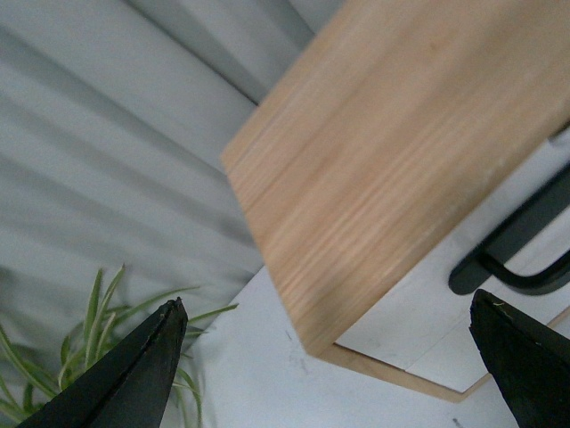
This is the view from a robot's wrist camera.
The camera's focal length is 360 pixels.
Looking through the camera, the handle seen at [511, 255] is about 0.180 metres away.
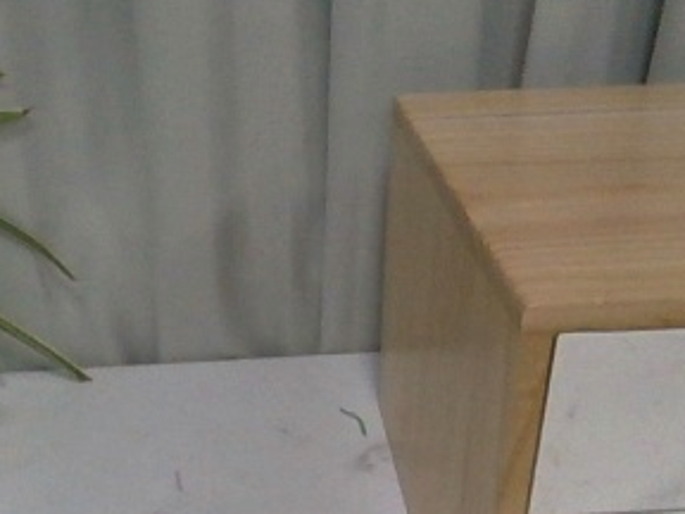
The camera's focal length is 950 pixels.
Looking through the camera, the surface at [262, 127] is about 0.613 metres away.
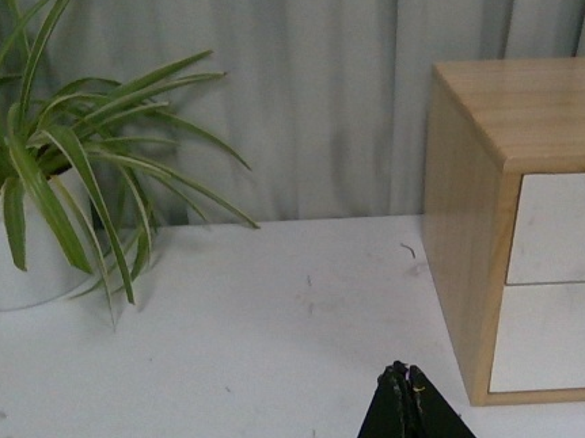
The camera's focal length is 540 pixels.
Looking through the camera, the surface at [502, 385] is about 0.393 metres away.
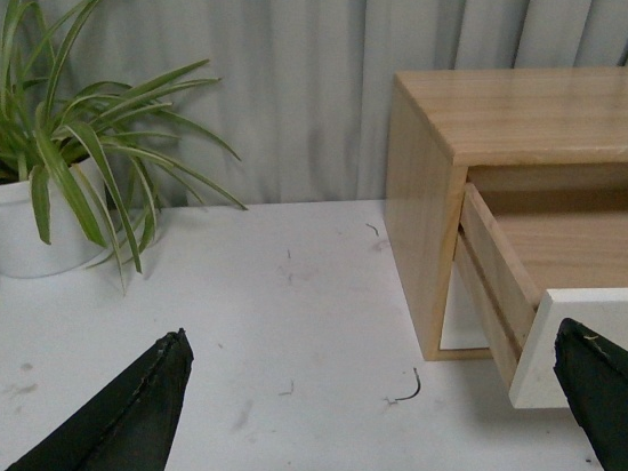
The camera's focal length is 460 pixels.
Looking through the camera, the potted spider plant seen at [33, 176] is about 0.429 metres away.
